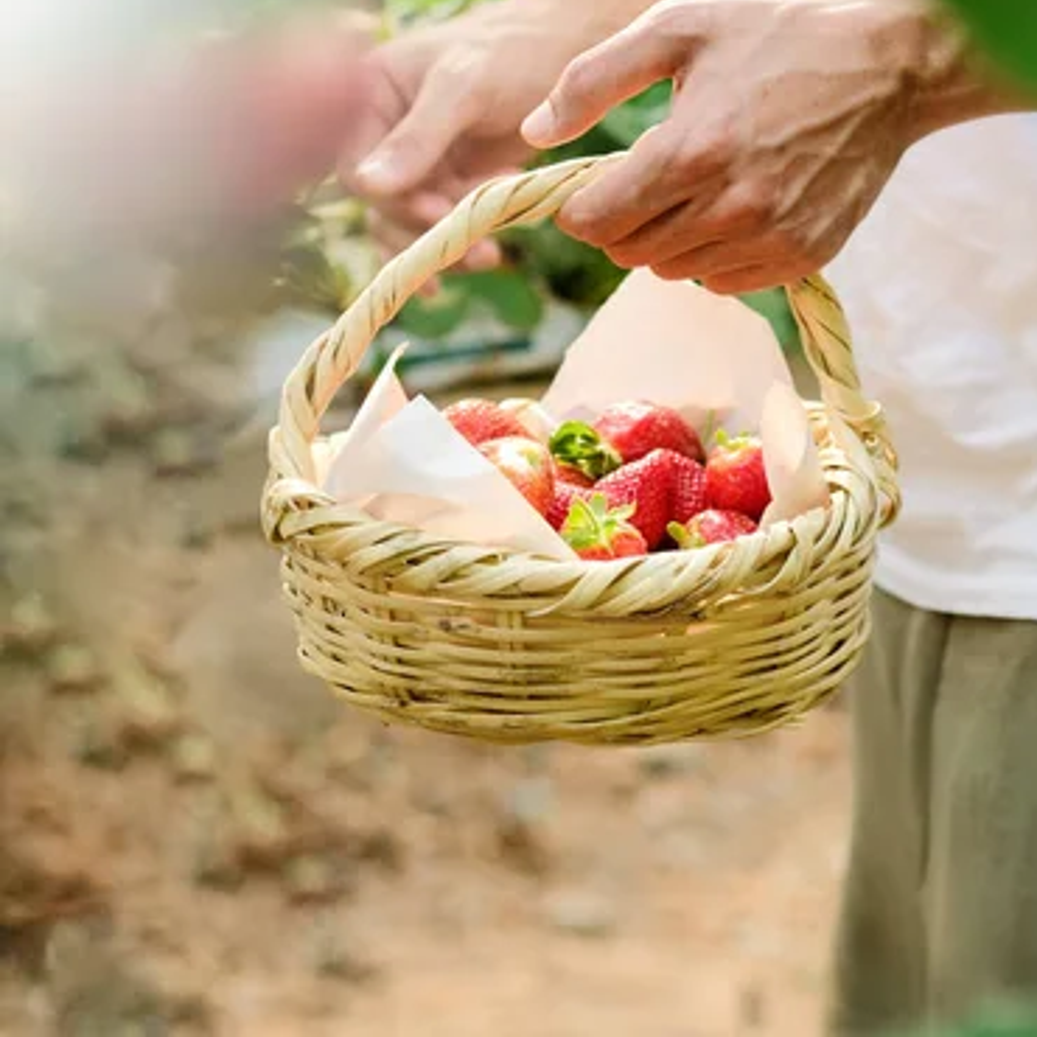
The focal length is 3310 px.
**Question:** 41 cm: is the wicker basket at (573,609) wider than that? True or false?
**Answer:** False

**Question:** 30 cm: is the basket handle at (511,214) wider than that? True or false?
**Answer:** False

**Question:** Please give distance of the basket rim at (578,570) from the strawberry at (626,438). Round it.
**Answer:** 23 cm

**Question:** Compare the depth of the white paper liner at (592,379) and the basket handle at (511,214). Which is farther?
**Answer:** The white paper liner

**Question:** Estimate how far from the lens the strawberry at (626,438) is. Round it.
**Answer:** 141 cm

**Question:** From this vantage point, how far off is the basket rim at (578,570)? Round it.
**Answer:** 118 cm

